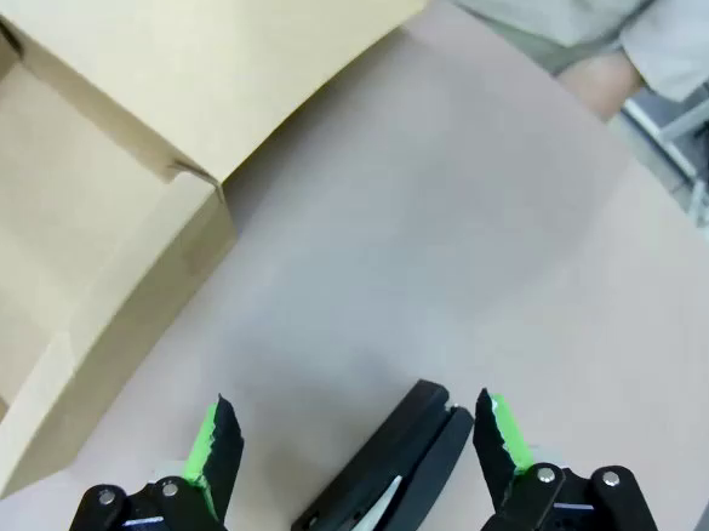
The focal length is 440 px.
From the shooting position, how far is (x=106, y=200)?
0.248 metres

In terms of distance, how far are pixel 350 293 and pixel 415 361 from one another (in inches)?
2.20

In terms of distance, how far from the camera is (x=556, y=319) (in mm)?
279

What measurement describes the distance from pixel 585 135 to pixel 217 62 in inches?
11.10

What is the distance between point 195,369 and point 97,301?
98 mm

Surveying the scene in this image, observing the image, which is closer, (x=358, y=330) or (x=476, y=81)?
(x=358, y=330)

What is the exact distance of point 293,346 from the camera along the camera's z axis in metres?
0.250

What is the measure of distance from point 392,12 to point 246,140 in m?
0.128

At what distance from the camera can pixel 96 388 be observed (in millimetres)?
183

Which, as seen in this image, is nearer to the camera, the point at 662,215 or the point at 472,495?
the point at 472,495

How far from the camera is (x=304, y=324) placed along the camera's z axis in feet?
0.831

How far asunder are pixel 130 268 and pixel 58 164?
15.9 centimetres

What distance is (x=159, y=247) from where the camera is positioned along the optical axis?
6.40 inches

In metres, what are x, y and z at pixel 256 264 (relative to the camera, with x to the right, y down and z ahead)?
(-0.057, 0.000, 0.256)

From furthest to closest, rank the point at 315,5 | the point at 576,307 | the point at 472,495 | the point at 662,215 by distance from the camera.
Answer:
the point at 662,215 > the point at 576,307 > the point at 472,495 > the point at 315,5

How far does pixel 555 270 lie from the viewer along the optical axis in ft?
0.938

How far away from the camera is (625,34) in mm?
319

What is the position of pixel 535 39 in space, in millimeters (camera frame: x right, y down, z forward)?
(178, -223, 372)

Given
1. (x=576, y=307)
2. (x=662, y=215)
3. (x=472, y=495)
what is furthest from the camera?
(x=662, y=215)

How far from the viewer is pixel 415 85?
0.297m

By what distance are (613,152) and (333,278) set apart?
256mm

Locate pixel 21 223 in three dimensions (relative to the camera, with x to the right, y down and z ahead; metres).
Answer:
(-0.222, -0.029, 0.235)

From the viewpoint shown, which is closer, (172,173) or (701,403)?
(172,173)
